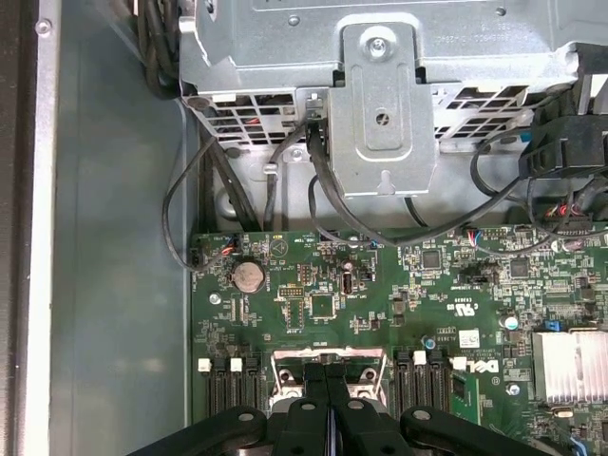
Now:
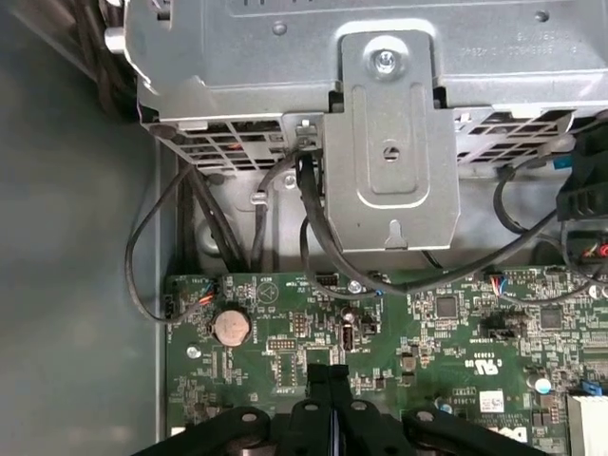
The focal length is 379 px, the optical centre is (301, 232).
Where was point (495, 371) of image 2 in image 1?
[472, 313]
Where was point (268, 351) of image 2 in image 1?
[279, 297]
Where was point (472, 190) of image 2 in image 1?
[454, 161]
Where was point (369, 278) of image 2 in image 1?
[365, 227]
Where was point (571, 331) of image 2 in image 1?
[536, 279]
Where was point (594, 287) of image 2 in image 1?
[555, 242]
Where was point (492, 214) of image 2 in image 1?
[470, 181]
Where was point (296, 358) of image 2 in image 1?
[303, 303]
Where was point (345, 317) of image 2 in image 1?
[345, 266]
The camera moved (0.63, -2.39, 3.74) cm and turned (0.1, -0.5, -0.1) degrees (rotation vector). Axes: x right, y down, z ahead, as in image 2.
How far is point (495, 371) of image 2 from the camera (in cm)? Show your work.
In image 1: (472, 313)
Lens distortion: small
Corrected for the turn = (472, 313) rotated by (-0.1, 0.5, 0.1) degrees = (476, 314)
Shift in y = 314 - 371 = -57 px
Pixels from centre = 314 - 232 = 82 px
Depth = (focal length * move down - pixels from centre * move ahead) / shift = (379 * (-2.39) - 82 * 3.74) / (-57) = (-905.81 - 306.68) / (-57) = -1212.49 / (-57) = 21.3 cm
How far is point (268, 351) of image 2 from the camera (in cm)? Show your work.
In image 1: (279, 297)
Lens distortion: small
Corrected for the turn = (279, 297) rotated by (-0.1, 0.5, 0.1) degrees = (282, 298)
Shift in y = 298 - 351 = -53 px
Pixels from centre = 298 - 232 = 66 px
Depth = (focal length * move down - pixels from centre * move ahead) / shift = (379 * (-2.39) - 66 * 3.74) / (-53) = (-905.81 - 246.84) / (-53) = -1152.65 / (-53) = 21.7 cm
